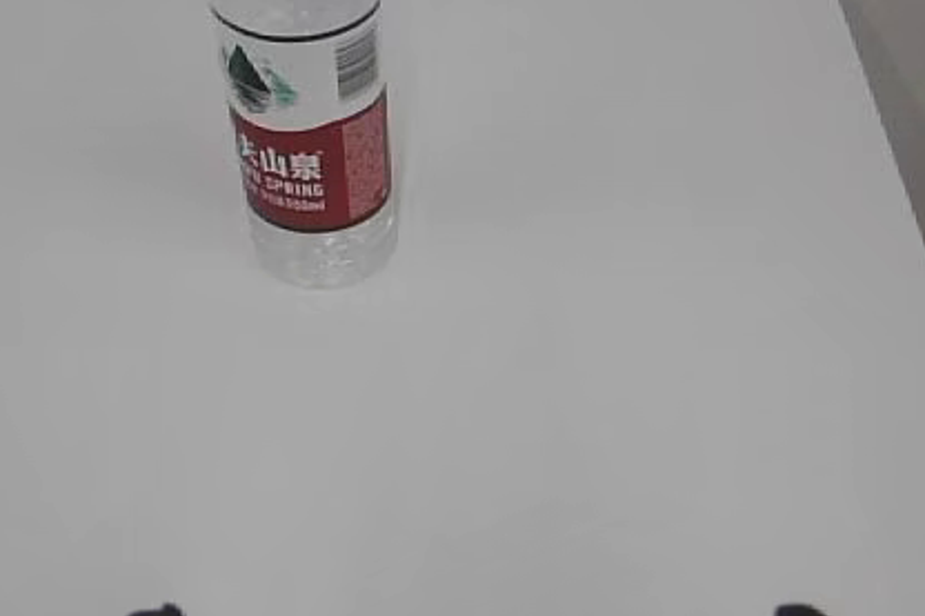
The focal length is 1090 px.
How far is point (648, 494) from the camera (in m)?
0.415
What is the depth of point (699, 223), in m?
0.514
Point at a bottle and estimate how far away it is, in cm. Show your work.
Position in the image: (301, 112)
Edges: (227, 108), (388, 95)
Apparent size = sqrt((388 - 227)^2 + (108 - 95)^2) = 162 px
Physical size ≈ 6.2 cm
Depth = focal length * physical size / apparent size = 1090 * 6.2 / 162 = 41.7 cm
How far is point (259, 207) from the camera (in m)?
0.452
